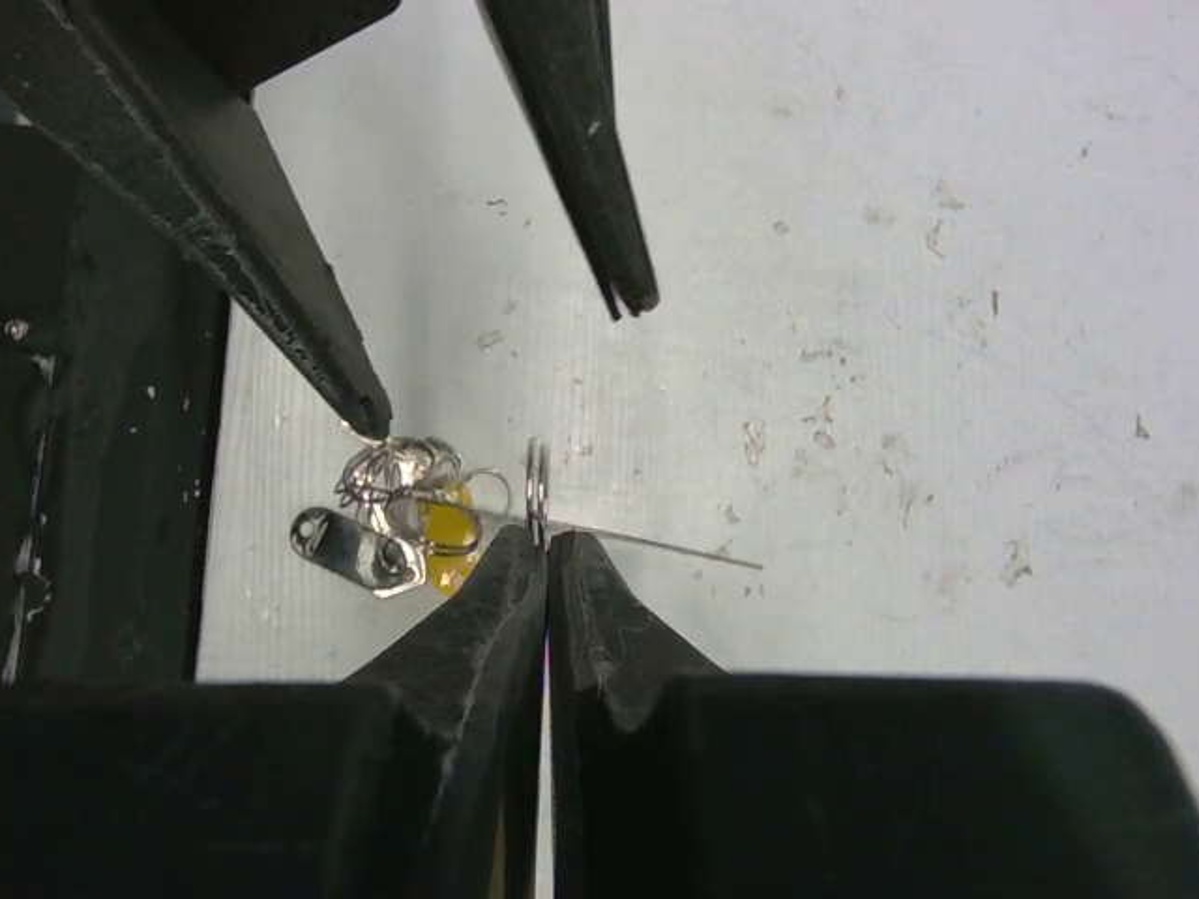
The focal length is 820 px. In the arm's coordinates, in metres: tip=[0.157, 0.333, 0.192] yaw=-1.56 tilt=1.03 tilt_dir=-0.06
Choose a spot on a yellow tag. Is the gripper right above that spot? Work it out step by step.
Yellow tag: pixel (448, 525)
Spot straight below the gripper: (496, 562)
Error right in the image: about -0.020 m
Error up in the image: about 0.015 m
Image right, in the arm's axes = (cos(yaw), sin(yaw)) = (cos(-1.56), sin(-1.56)) = (0.011, -1.000)
Image up, in the arm's axes = (-sin(yaw), cos(yaw)) = (1.000, 0.011)
Move = error right * image right + error up * image up = -0.020 * (0.011, -1.000) + 0.015 * (1.000, 0.011) = (0.015, 0.020) m
New position = tip + move = (0.157, 0.333) + (0.015, 0.020) = (0.172, 0.353) m
Length of the move = sqrt(0.015^2 + 0.020^2) = 0.025 m
Lined up (within 0.02 m)? 0.025 >= 0.02, so no
